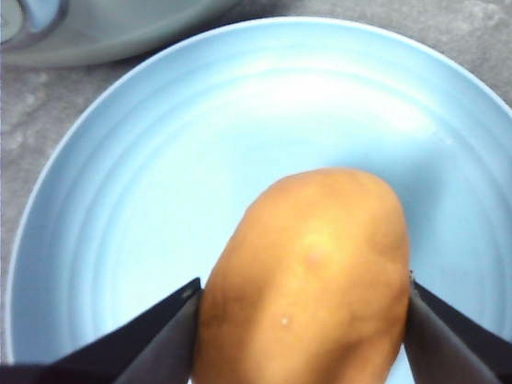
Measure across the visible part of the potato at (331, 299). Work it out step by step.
Actual size ≈ 5.7 cm
Endpoints: (200, 299), (408, 299)
Size in pixels = 408 - 200 = 208 px
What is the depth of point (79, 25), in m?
0.140
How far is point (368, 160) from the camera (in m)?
0.170
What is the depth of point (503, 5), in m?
0.183
